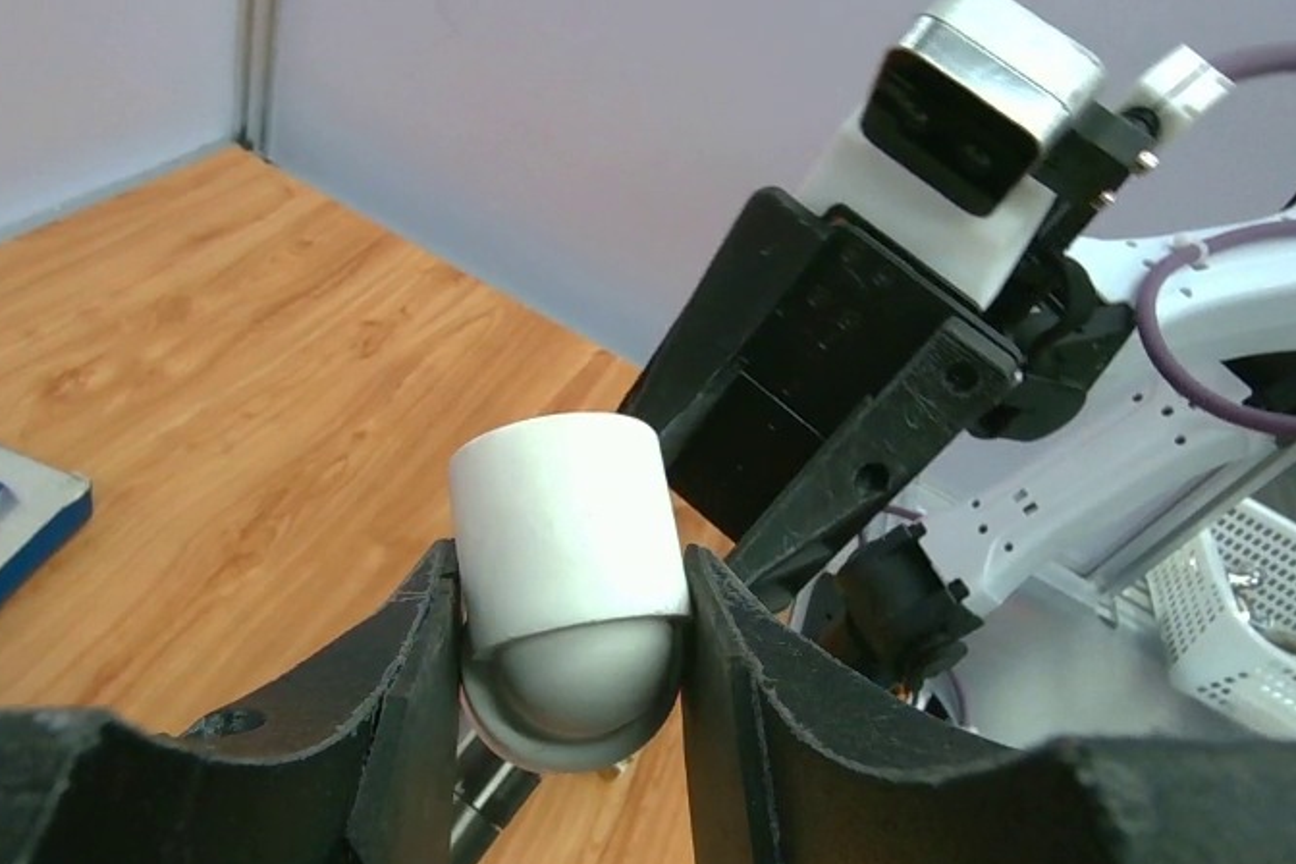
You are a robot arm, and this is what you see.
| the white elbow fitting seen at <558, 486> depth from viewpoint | 11.6 cm |
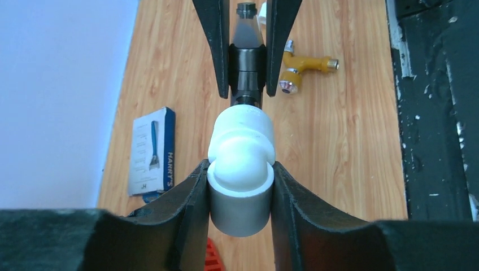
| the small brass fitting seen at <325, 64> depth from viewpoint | 40.5 cm |
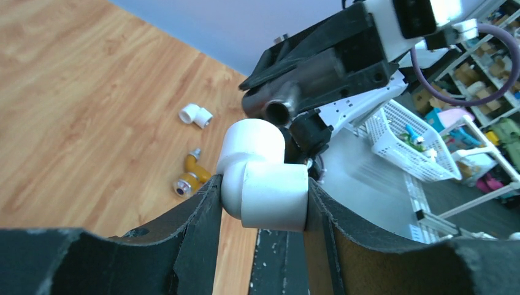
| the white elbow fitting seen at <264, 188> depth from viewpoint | 12.2 cm |
